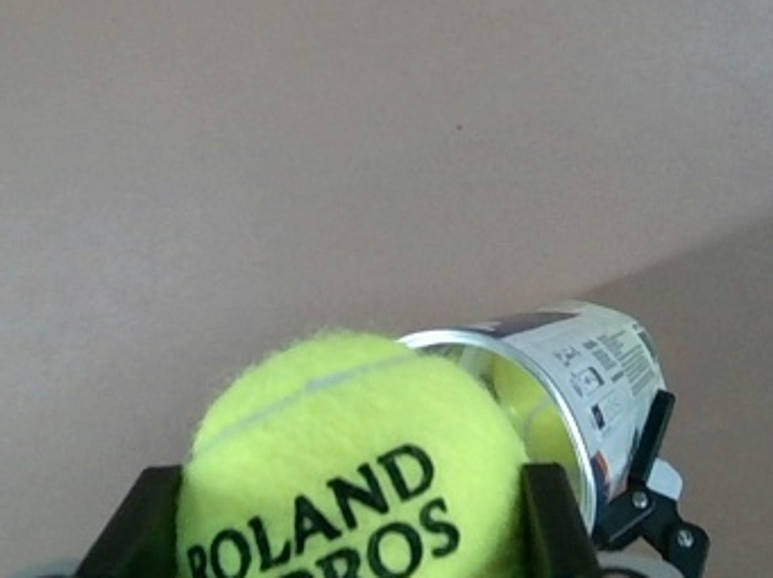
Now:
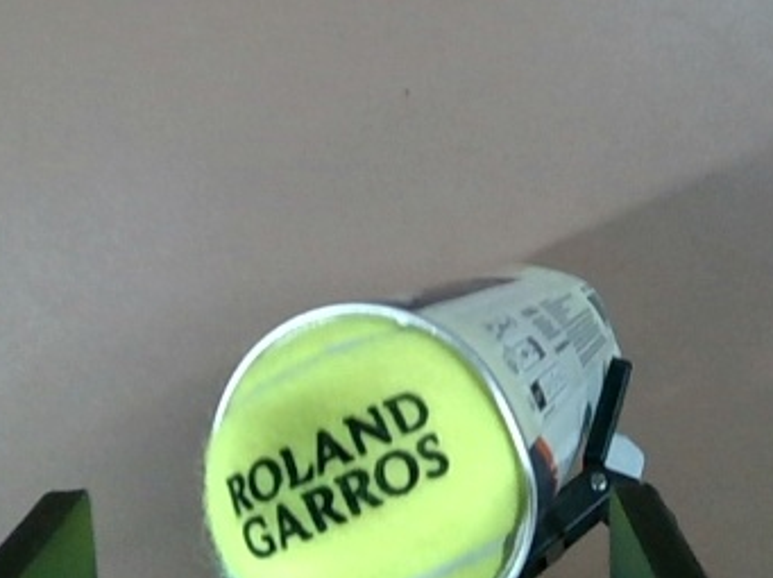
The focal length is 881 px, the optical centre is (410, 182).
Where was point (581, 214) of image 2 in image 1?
[614, 246]
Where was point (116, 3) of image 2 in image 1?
[201, 36]
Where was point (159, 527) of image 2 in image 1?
hidden
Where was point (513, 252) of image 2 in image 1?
[550, 278]
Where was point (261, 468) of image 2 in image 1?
moved
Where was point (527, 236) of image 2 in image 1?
[563, 264]
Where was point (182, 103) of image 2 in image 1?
[256, 128]
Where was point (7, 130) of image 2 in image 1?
[98, 145]
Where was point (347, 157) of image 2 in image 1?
[403, 184]
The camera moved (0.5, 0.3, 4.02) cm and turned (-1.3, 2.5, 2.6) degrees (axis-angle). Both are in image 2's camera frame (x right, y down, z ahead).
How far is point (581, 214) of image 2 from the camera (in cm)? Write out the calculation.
Same point in image 1: (614, 246)
Lens distortion: small
Without the rotation = (614, 246) rotated by (1.3, -2.5, -2.6) degrees = (576, 217)
Disparity in x = 576 - 581 = -5 px, too small to triangulate
Estimated depth ≈ 38.5 cm
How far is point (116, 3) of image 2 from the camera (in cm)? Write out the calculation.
Same point in image 1: (201, 36)
Lens distortion: small
Without the rotation = (201, 36) rotated by (1.3, -2.5, -2.6) degrees = (152, 24)
Disparity in x = 152 - 116 = 36 px
Pixels from centre = 152 - 410 = -258 px
Depth = (focal length × move right - pixels from centre × move ahead) / disparity = (881 × 0.5 - (-258) × 4.02) / 36 = (440.5 - (-1037.16)) / 36 = 1477.66 / 36 = 41.0 cm
